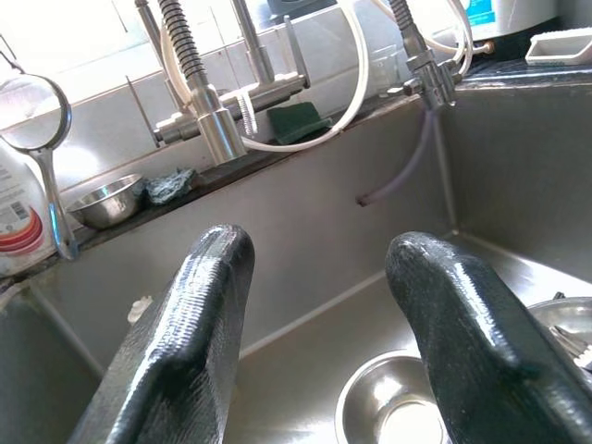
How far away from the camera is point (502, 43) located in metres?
0.45

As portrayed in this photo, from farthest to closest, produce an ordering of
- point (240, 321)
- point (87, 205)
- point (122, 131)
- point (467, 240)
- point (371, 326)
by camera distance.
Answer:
point (467, 240), point (371, 326), point (122, 131), point (87, 205), point (240, 321)

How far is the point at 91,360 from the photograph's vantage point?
40.6cm

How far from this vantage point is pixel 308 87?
17.48 inches

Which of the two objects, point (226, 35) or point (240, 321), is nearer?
point (240, 321)

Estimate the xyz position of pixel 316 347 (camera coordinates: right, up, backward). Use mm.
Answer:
(19, -162, -474)

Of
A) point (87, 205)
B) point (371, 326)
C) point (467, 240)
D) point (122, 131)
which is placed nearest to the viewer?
point (87, 205)

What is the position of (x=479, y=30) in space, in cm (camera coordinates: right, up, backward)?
(22.4, 24.1, -46.1)

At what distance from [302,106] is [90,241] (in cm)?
30.0

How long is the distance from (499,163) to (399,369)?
26.5 centimetres

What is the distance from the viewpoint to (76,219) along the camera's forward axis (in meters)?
0.39

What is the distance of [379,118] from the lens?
0.47m

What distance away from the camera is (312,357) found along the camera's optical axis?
0.46 meters

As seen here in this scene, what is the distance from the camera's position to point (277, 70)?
0.45 m

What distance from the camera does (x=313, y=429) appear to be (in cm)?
38.0

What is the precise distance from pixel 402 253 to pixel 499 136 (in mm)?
398

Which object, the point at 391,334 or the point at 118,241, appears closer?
the point at 118,241

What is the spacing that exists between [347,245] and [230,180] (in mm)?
188

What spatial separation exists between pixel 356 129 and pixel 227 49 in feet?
0.60

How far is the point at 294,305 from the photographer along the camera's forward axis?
50.4 cm

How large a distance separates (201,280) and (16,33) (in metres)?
0.53

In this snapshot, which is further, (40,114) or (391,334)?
(391,334)

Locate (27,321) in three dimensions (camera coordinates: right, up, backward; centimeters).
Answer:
(-25.8, -9.3, -34.1)
